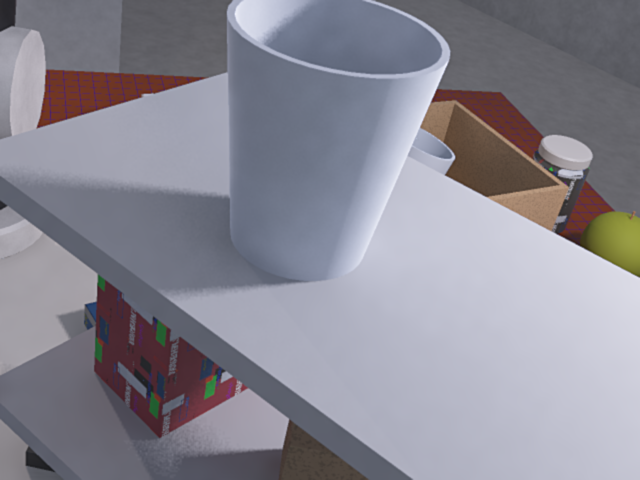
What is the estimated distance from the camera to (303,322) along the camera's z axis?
31.9 centimetres

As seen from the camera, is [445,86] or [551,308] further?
[445,86]

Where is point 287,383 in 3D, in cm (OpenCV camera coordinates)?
(-1.1, 5.0, 29.1)

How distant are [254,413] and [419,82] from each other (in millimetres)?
253

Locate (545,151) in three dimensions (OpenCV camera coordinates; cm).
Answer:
(26.2, -10.3, 97.1)

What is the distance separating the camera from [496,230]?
0.400 metres

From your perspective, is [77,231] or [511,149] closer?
[77,231]

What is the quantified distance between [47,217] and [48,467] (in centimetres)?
32.4

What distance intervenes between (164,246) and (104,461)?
0.150 metres

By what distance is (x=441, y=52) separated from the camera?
12.27 inches

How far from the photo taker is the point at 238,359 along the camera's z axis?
301mm

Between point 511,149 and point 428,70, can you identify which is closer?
point 428,70

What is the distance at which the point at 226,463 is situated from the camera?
1.457 ft

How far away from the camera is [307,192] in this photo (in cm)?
31.0

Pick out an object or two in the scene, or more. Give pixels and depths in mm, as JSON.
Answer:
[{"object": "cup", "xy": [321, 126], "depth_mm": 290}]

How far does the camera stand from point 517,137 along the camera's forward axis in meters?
1.237

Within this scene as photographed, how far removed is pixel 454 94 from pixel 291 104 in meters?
1.080

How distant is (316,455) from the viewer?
0.405 meters
